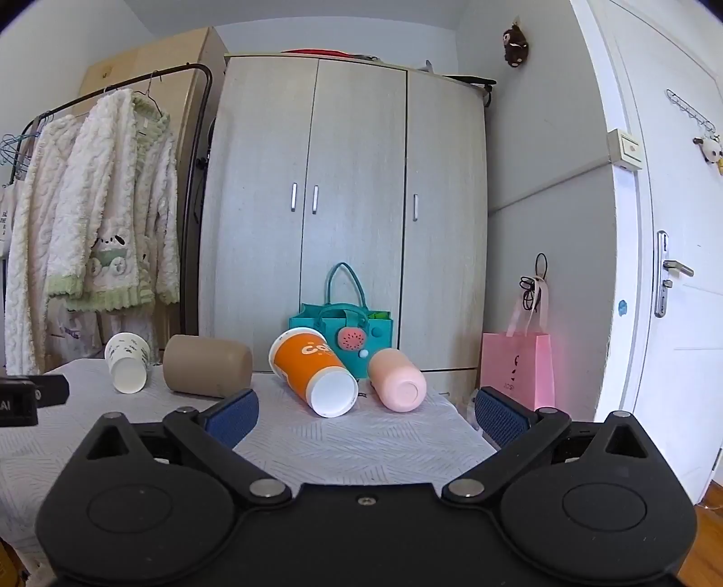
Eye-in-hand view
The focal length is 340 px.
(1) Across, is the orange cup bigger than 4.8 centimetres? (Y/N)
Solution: Y
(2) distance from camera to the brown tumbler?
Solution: 37.0 centimetres
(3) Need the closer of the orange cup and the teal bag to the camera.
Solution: the orange cup
